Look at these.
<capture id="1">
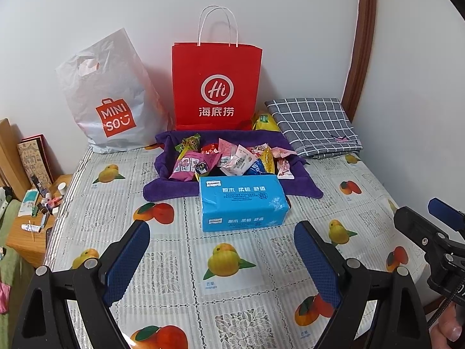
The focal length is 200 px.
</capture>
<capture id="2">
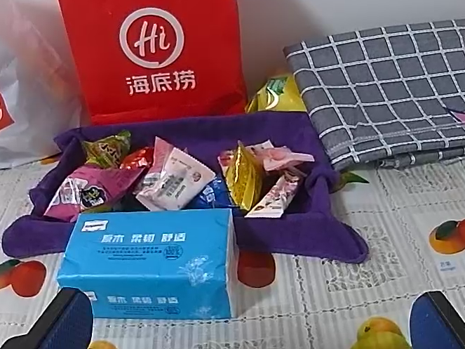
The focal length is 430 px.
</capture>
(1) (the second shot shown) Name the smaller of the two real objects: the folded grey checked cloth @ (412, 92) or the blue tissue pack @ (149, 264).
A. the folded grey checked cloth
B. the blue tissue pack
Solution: B.
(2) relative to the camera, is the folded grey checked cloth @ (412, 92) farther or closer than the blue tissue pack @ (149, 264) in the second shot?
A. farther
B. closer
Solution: A.
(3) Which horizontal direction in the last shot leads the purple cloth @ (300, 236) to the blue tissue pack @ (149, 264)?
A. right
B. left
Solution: B.
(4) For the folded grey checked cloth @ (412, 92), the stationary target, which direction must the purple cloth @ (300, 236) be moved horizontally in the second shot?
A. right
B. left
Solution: A.
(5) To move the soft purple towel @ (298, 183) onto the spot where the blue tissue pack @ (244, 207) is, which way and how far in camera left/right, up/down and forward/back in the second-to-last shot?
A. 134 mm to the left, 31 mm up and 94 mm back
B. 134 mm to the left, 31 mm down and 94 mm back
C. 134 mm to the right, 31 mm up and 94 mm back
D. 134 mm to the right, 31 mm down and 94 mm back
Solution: B.
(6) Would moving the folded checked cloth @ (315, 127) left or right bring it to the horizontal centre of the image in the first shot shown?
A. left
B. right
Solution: A.
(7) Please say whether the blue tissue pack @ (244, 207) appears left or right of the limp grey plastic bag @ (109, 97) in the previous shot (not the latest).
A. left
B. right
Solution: B.
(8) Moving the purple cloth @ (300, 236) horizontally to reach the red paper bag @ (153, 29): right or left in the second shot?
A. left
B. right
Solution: A.
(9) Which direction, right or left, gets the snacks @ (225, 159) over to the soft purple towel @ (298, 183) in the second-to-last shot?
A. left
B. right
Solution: B.
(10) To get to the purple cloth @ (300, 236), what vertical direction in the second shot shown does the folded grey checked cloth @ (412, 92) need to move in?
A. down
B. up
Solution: A.
